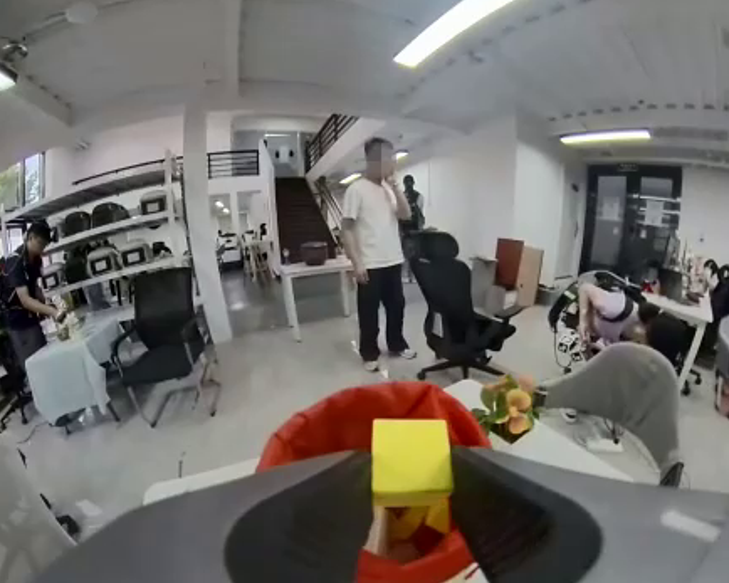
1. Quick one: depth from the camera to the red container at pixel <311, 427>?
about 21.6 centimeters
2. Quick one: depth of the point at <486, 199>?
about 344.3 centimeters
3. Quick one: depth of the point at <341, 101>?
about 283.5 centimeters
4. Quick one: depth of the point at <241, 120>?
about 711.5 centimeters
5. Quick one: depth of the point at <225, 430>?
about 142.7 centimeters
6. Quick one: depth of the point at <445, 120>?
about 330.4 centimeters
